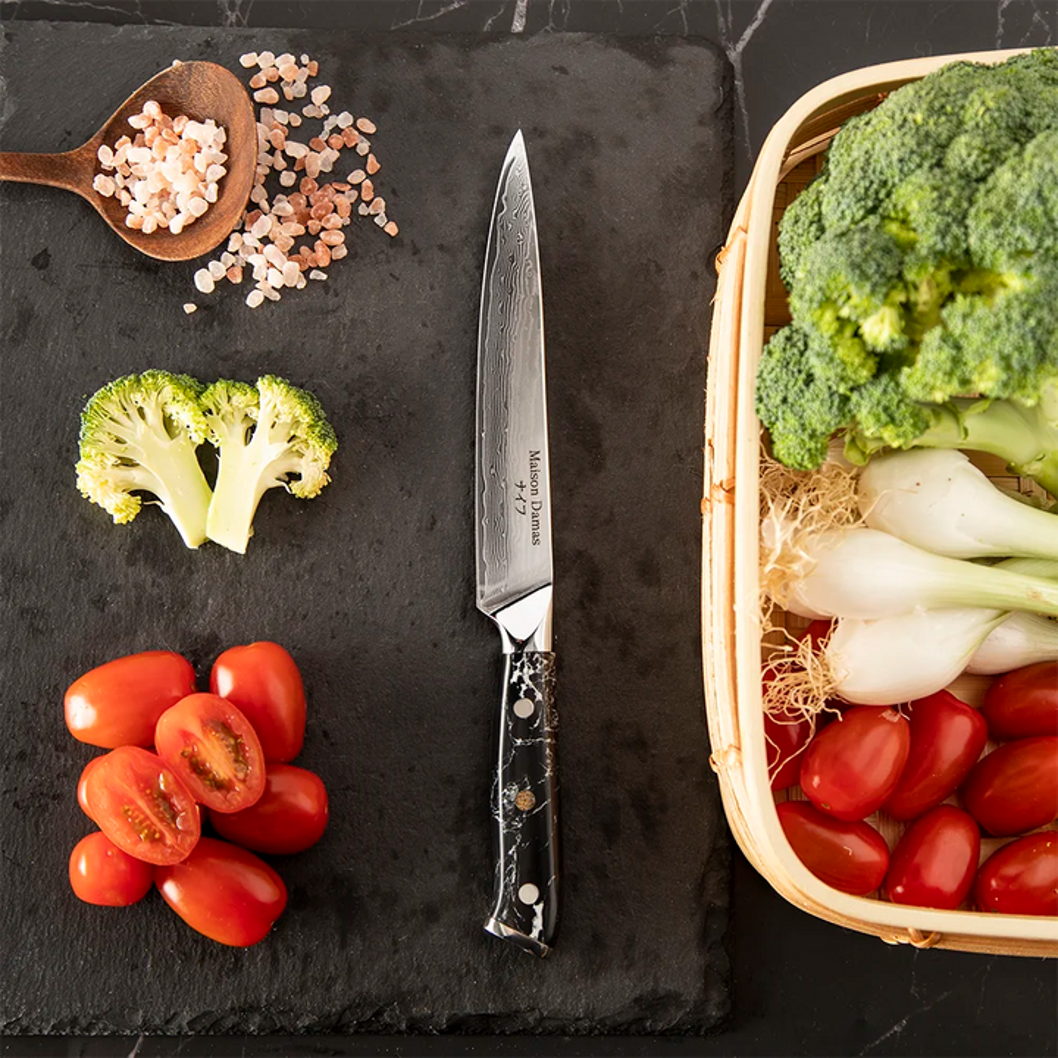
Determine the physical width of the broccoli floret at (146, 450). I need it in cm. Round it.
That'd be about 4 cm.
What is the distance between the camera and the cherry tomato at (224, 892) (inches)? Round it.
Estimated at 17 in.
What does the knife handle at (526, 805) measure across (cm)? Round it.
Maybe 2 cm.
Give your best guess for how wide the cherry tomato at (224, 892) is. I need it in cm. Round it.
Maybe 3 cm.
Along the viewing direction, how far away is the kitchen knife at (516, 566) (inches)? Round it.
Close to 18 in.
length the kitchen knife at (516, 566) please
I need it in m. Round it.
close to 0.25 m
